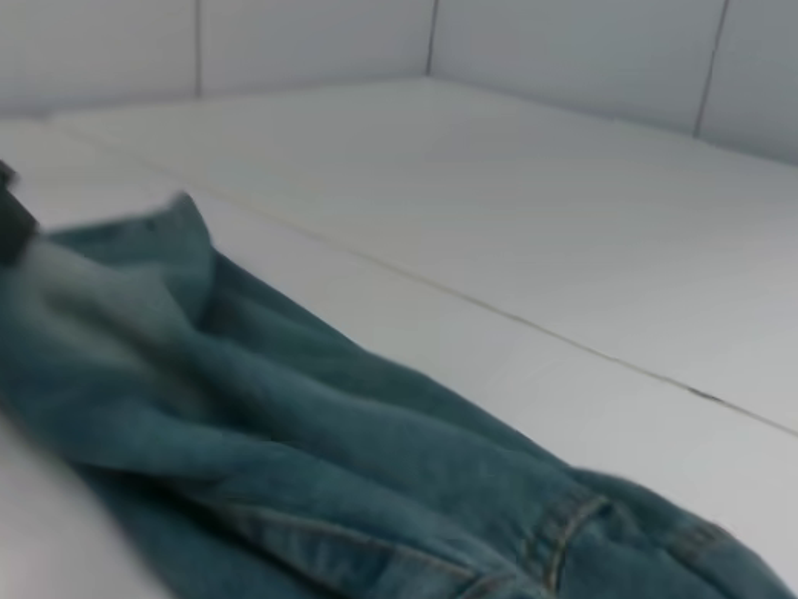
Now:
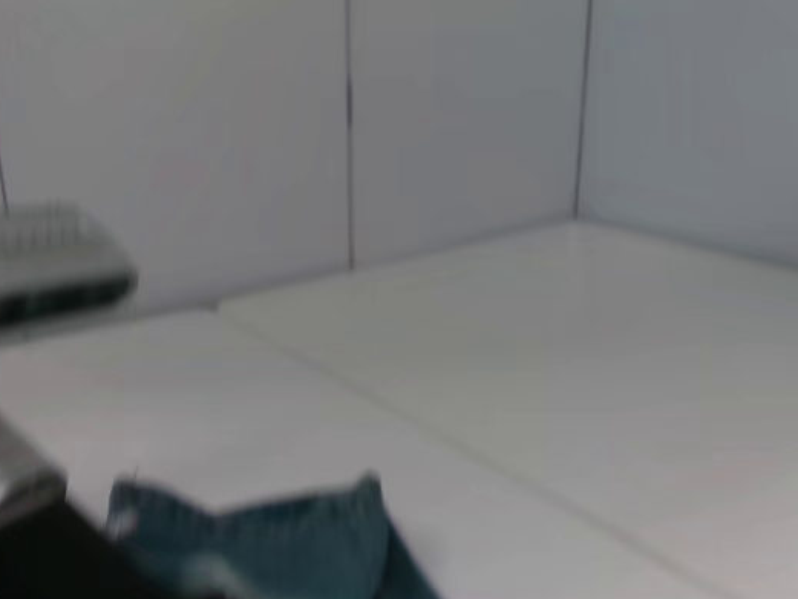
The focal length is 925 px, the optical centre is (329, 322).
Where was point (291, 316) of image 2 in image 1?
[130, 131]
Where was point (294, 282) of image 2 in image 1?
[133, 105]
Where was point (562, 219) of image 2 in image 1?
[414, 75]
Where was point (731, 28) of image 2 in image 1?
out of view
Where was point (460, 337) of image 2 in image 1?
[313, 158]
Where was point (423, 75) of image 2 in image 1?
out of view
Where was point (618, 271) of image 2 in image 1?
[469, 119]
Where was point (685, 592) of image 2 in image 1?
[543, 353]
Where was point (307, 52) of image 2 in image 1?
out of view
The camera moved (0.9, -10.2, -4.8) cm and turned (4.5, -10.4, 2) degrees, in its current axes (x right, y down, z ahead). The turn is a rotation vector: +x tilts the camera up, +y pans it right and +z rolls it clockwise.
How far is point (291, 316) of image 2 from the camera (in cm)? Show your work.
Match in image 1: (130, 131)
Lens distortion: small
Corrected for the turn = (130, 131) rotated by (-4.5, 10.4, -2) degrees = (297, 213)
Parallax in y = 213 - 316 = -103 px
Pixels from centre = 213 - 322 = -109 px
Depth = (focal length * move down - pixels from centre * move ahead) / parallax = (925 * (-10.2) - (-109) * (-4.8)) / (-103) = (-9435 - 523.2) / (-103) = -9958.2 / (-103) = 96.7 cm
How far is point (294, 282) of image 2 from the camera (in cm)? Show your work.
Match in image 1: (133, 105)
Lens distortion: small
Corrected for the turn = (133, 105) rotated by (-4.5, 10.4, -2) degrees = (299, 188)
Parallax in y = 188 - 282 = -94 px
Pixels from centre = 188 - 322 = -134 px
Depth = (focal length * move down - pixels from centre * move ahead) / parallax = (925 * (-10.2) - (-134) * (-4.8)) / (-94) = (-9435 - 643.2) / (-94) = -10078.2 / (-94) = 107.2 cm
